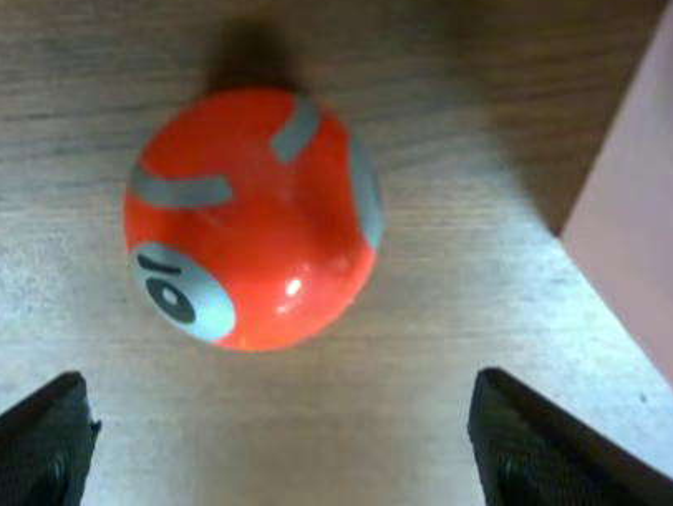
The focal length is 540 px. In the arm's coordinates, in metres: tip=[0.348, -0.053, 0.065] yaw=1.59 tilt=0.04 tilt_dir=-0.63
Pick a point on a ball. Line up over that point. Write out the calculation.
Ball: at (254, 224)
Spot straight below the gripper: (285, 330)
Gap right in the picture ≈ -0.006 m
Gap up in the picture ≈ 0.023 m
Picture right, in the arm's axes = (cos(yaw), sin(yaw)) = (cos(1.59), sin(1.59)) = (-0.019, 1.000)
Picture up, in the arm's axes = (-sin(yaw), cos(yaw)) = (-1.000, -0.019)
Move = gap right × picture right + gap up × picture up = -0.006 × (-0.019, 1.000) + 0.023 × (-1.000, -0.019) = (-0.023, -0.006) m
New position = tip + move = (0.348, -0.053) + (-0.023, -0.006) = (0.325, -0.059) m
Distance to move = √((-0.023)² + (-0.006)²) = 0.024 m
Lined up already (within 0.02 m)? 0.024 ≥ 0.02, so no
